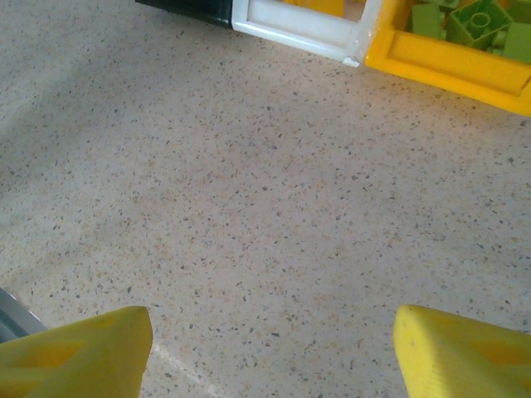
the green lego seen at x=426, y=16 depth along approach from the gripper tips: 206 mm.
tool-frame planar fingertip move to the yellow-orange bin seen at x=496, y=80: 150 mm right, 50 mm up.
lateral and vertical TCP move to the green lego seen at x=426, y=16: 116 mm right, 90 mm up.
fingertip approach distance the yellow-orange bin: 160 mm.
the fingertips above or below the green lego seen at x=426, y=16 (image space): Below.
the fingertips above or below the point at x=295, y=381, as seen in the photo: Above.
